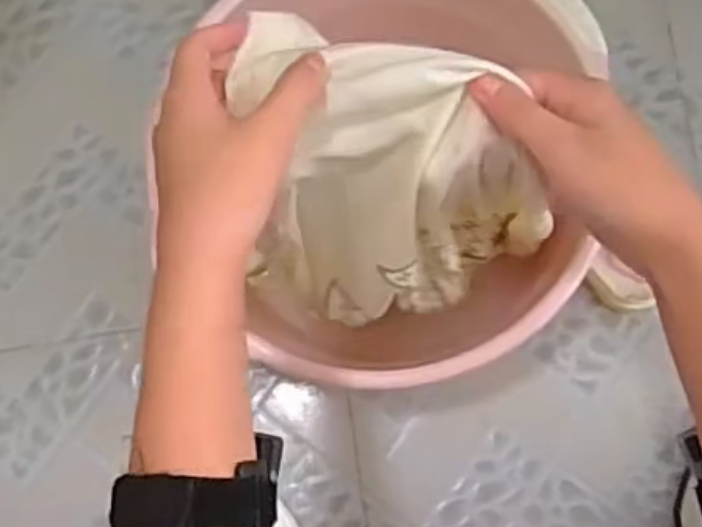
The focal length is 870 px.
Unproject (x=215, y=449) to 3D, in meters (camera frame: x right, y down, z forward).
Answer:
(-0.053, 0.074, 0.343)

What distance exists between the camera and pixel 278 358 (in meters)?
0.576

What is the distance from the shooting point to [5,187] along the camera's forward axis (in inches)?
28.83

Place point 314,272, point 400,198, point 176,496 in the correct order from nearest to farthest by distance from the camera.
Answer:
point 176,496 < point 400,198 < point 314,272

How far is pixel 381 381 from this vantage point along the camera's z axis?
1.961ft

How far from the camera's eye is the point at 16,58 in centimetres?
74.4

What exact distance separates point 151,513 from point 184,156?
0.502ft

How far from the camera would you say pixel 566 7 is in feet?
1.946

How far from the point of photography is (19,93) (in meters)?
0.738

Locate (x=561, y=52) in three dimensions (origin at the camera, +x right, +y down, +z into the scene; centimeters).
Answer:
(14.2, -14.1, 59.7)

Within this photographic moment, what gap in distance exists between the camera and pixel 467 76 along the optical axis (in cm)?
41.6

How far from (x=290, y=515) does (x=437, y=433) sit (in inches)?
5.09

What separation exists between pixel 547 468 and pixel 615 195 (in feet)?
1.127

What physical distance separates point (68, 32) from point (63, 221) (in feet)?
0.507

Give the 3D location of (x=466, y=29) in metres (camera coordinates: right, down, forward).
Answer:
(0.080, -0.160, 0.614)

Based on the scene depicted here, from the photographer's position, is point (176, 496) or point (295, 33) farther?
point (295, 33)

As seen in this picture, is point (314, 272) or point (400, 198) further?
point (314, 272)

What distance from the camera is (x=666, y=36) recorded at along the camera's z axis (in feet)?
2.356

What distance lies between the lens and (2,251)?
724 mm

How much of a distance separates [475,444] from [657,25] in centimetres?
36.9

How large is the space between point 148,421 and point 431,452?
1.208ft

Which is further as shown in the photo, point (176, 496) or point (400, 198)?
point (400, 198)

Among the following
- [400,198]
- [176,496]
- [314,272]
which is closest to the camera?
[176,496]
